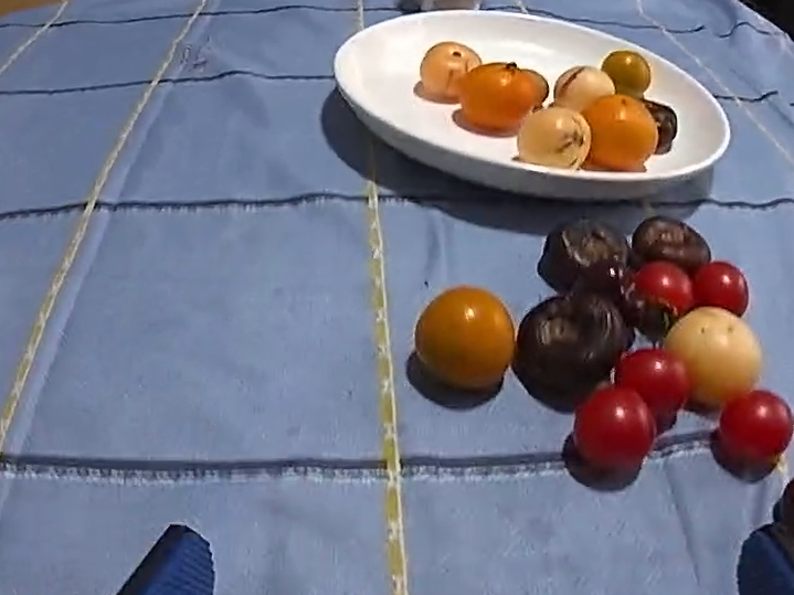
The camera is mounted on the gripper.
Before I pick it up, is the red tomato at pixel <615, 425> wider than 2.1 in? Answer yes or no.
No
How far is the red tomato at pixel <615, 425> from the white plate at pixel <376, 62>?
My estimate is 309 mm.
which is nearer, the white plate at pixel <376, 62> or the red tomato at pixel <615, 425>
the red tomato
